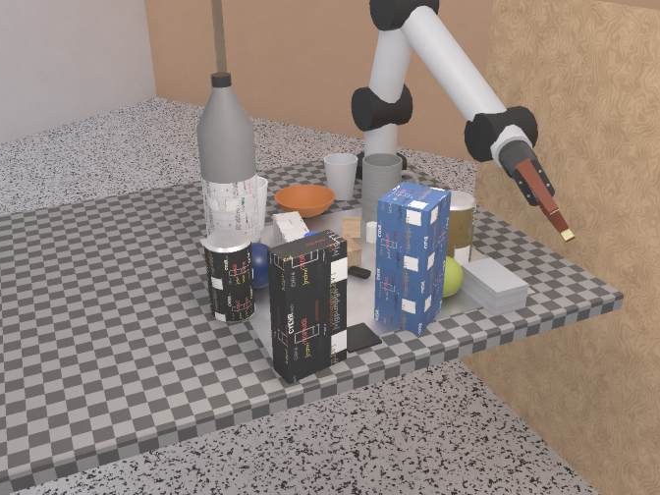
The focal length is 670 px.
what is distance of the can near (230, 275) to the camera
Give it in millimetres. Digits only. 918
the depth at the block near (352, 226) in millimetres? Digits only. 1186
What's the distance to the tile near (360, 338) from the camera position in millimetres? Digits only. 920
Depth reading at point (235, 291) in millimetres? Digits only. 932
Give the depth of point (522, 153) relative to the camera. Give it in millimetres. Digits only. 1106
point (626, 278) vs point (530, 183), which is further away point (626, 278)
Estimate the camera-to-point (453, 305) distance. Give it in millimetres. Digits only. 999
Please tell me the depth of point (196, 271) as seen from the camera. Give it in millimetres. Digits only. 1095
